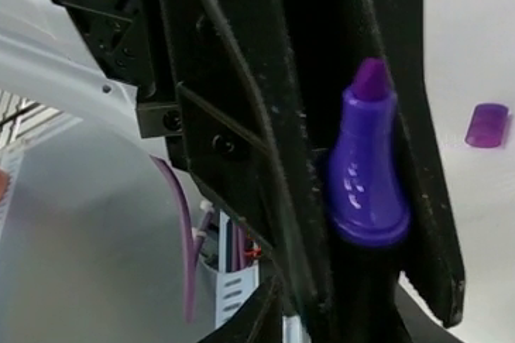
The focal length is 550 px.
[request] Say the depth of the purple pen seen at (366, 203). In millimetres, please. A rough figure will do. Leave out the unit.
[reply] 90
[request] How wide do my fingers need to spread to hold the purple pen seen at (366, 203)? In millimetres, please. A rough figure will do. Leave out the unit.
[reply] 11
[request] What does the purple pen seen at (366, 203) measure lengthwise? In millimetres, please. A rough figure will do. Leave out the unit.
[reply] 28
